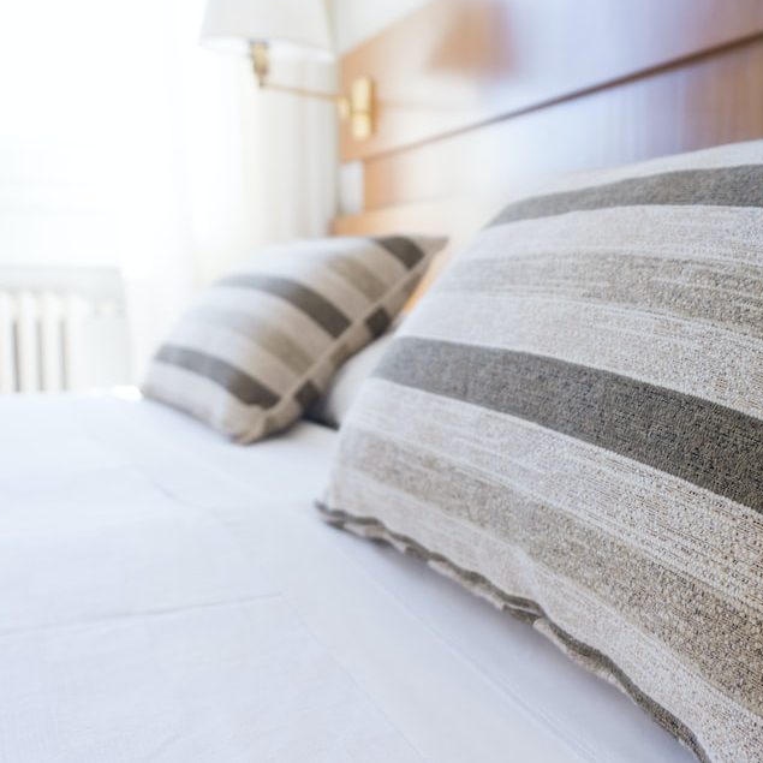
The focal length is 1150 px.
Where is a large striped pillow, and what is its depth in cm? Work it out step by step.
Position in the image: (285, 329)
Edge pixels: (168, 403), (440, 239)
Size in pixels = sqrt((440 - 168)^2 + (403 - 239)^2) = 318 px
True size ≈ 45.9 cm
Depth = focal length * true size / size in pixels = 1150 * 45.9 / 318 = 166.0 cm
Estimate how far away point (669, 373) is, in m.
0.89
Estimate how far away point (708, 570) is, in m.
0.83
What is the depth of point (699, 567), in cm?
82.9
